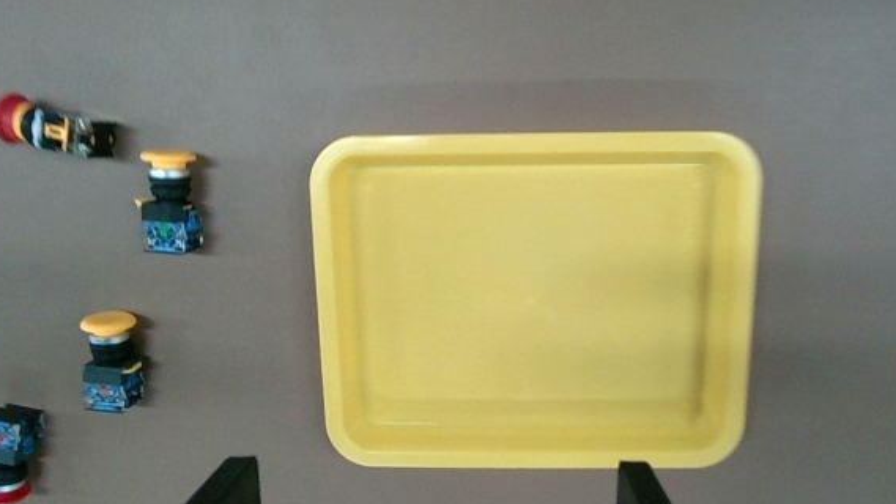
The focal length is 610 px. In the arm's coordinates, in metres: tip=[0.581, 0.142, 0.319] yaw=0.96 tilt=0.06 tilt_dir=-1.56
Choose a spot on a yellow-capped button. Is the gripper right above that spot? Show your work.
Yellow-capped button: at (109, 323)
Going straight down, the gripper lands at: (489, 265)
Gap right in the picture ≈ -0.304 m
Gap up in the picture ≈ -0.040 m
Picture right, in the arm's axes = (cos(yaw), sin(yaw)) = (cos(0.96), sin(0.96)) = (0.574, 0.819)
Picture up, in the arm's axes = (-sin(yaw), cos(yaw)) = (-0.819, 0.574)
Move = gap right * picture right + gap up * picture up = -0.304 * (0.574, 0.819) + (-0.040) * (-0.819, 0.574) = (-0.142, -0.272) m
New position = tip + move = (0.581, 0.142) + (-0.142, -0.272) = (0.439, -0.130) m
Length of the move = sqrt((-0.142)^2 + (-0.272)^2) = 0.307 m
Lined up (within 0.02 m)? 0.307 >= 0.02, so no
